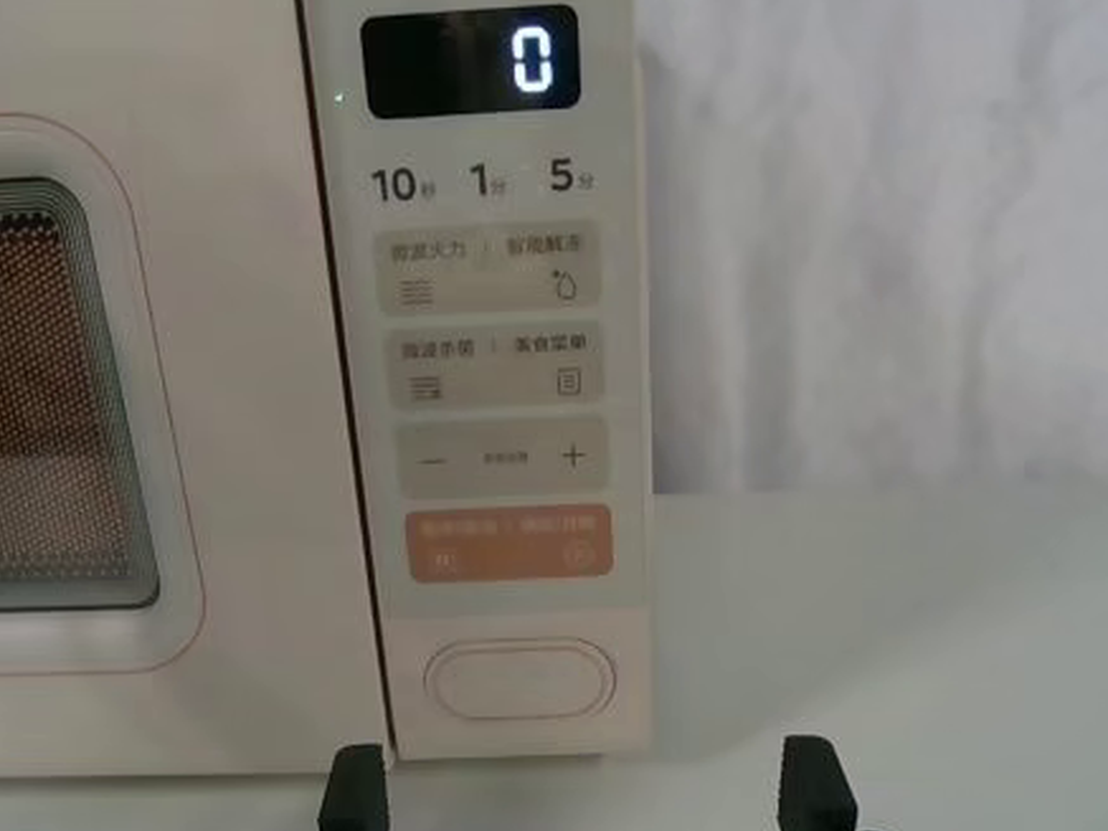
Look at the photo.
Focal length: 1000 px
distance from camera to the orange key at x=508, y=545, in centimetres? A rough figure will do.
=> 29
